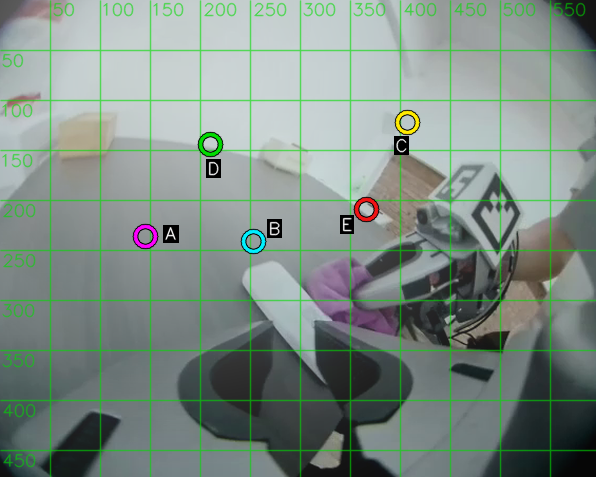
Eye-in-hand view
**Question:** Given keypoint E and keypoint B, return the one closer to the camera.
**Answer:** Keypoint B

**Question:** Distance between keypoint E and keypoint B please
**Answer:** Around 102.5 centimeters

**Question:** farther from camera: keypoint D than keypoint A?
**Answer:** Yes

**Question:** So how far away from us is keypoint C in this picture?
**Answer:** Around 123.5 centimeters

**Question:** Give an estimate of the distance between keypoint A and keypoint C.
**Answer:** Around 204.7 centimeters

